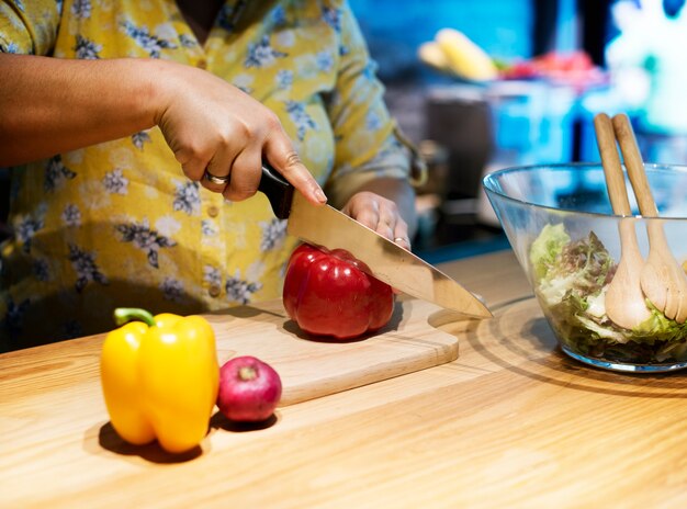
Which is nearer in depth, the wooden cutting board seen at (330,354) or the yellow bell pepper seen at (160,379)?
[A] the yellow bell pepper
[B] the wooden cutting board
A
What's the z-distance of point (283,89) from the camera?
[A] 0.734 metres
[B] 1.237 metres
B
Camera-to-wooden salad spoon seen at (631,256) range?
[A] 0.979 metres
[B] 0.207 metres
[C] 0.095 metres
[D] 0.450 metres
A
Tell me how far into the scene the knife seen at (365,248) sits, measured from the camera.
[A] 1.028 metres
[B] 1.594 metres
A
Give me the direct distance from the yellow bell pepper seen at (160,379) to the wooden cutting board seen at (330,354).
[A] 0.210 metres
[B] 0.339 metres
A
